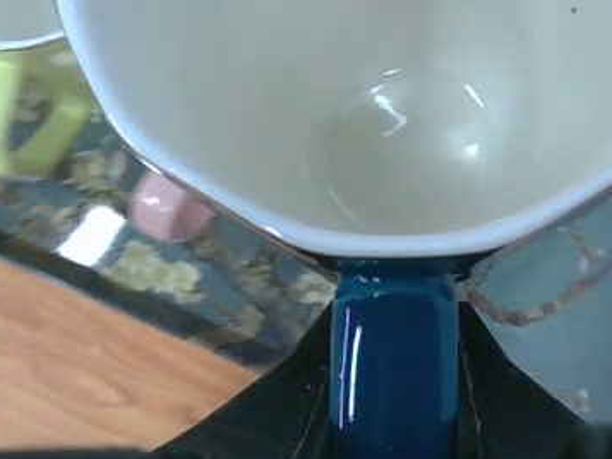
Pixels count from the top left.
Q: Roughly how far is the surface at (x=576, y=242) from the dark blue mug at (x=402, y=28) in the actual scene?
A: 0.23 m
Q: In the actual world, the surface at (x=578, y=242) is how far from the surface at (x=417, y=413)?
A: 0.28 m
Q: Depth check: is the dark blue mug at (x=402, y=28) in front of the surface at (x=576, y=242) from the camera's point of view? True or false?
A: True
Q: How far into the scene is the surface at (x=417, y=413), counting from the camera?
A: 0.09 m
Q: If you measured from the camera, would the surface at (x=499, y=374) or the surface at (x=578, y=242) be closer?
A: The surface at (x=499, y=374)
